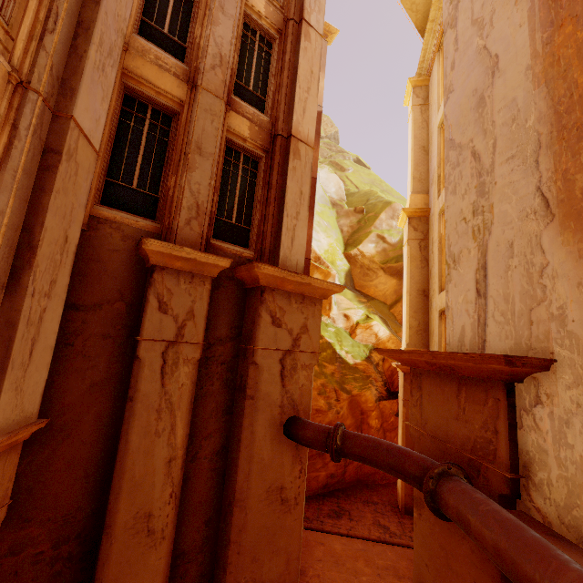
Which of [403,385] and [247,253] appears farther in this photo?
[403,385]

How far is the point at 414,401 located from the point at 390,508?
27.4 ft

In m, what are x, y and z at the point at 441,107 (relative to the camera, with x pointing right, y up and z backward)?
(6.01, 7.40, -11.70)

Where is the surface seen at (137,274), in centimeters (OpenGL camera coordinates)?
(-297, 32, -561)

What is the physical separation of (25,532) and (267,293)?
544cm

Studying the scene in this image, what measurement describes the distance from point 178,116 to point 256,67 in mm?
3278

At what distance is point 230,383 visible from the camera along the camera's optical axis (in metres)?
6.56

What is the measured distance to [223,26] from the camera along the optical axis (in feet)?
23.3

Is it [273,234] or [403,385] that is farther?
[403,385]

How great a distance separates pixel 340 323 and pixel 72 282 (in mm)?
13461

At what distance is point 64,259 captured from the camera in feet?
12.9

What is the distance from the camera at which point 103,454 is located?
503 centimetres

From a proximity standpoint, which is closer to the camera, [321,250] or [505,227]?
[505,227]

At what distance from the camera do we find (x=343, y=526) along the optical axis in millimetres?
9953

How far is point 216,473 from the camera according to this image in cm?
618

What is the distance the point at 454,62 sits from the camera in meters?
6.07

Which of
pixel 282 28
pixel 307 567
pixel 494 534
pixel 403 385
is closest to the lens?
pixel 494 534

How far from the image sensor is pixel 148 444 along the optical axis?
5.14m

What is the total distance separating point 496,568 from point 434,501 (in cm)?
94

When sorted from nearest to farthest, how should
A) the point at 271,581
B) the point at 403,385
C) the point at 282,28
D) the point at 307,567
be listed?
the point at 271,581 < the point at 307,567 < the point at 282,28 < the point at 403,385

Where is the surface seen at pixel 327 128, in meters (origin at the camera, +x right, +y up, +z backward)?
(4.87, 22.02, -39.47)

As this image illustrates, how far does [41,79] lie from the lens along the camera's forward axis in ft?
11.2

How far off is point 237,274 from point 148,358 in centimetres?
255
